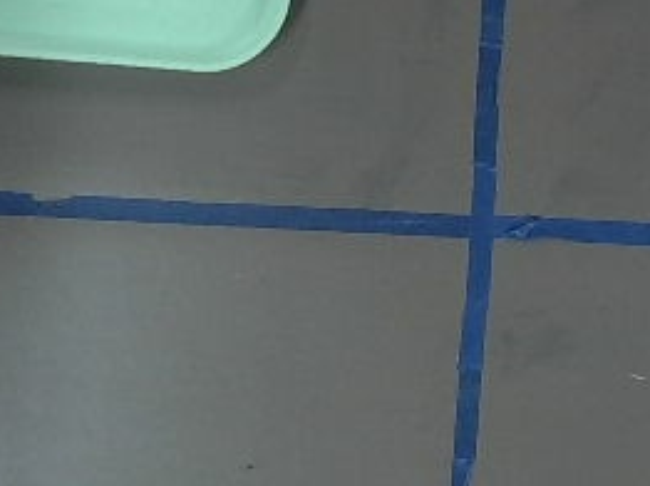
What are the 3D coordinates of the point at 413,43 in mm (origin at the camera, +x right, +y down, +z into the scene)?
(37, -83, 477)

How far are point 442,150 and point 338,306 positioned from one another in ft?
0.26

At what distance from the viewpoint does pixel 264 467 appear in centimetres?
49.4

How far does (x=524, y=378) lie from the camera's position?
19.32 inches

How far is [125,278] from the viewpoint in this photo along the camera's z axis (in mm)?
486

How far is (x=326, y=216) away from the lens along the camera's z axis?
19.04 inches

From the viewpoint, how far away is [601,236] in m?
0.48

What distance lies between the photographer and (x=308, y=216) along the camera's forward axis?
1.586 feet

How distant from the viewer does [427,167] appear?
482 mm

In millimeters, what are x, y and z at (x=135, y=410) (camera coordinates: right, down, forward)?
(-80, 71, 491)

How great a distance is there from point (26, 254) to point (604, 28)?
0.26 metres

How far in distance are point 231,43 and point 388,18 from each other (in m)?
0.07

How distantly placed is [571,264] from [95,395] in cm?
20.9

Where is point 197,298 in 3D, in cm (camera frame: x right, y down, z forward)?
(-5.4, 2.3, 48.7)

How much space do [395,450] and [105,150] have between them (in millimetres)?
176

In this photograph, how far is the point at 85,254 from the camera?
0.48m

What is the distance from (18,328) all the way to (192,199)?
0.300 feet

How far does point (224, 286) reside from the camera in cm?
48.6
